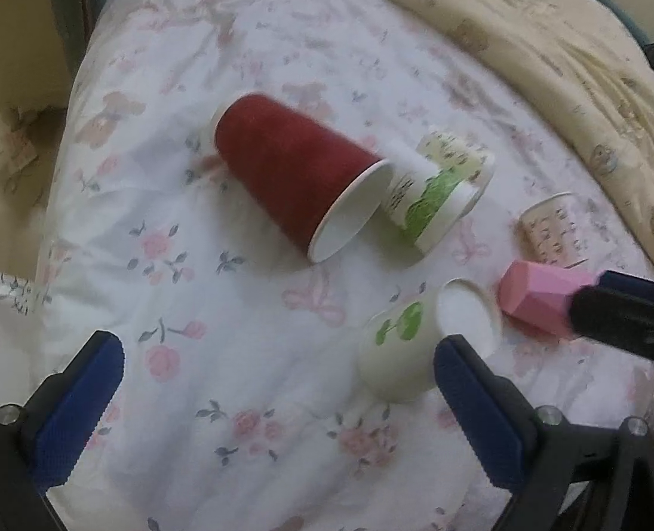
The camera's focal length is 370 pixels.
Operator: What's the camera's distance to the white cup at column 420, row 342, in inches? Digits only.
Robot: 8.1
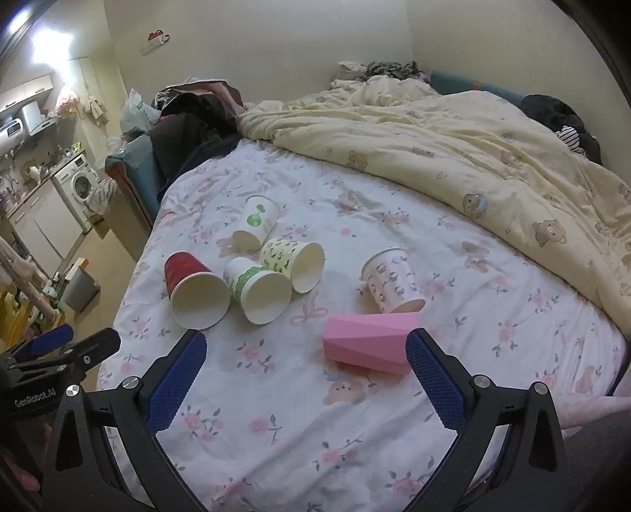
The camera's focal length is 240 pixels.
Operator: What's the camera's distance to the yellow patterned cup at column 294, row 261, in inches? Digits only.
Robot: 11.9
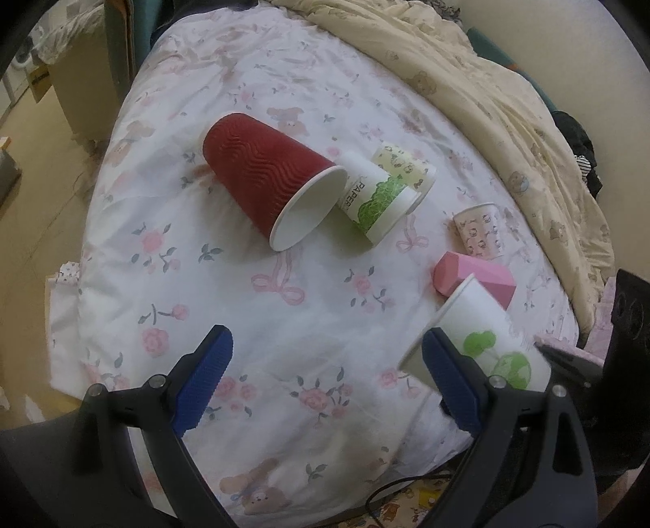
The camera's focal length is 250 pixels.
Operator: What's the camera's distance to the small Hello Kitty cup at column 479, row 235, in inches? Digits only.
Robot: 11.1
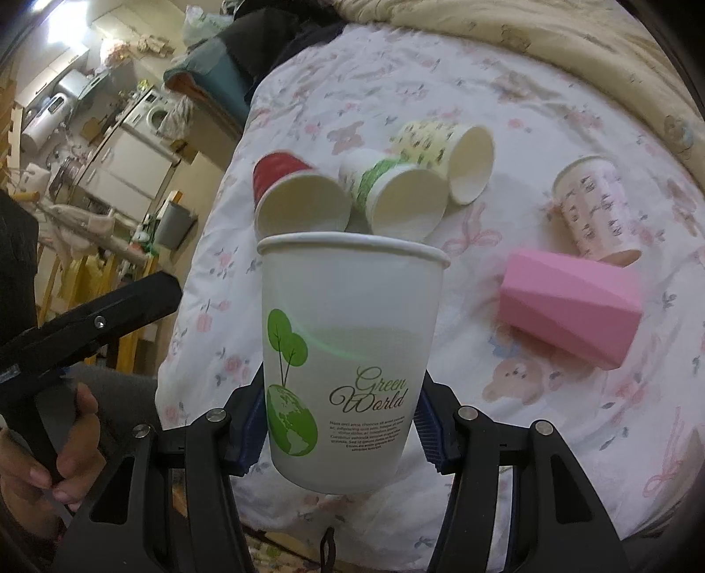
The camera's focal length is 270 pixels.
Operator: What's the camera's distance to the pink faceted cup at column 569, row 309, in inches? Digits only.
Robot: 4.4
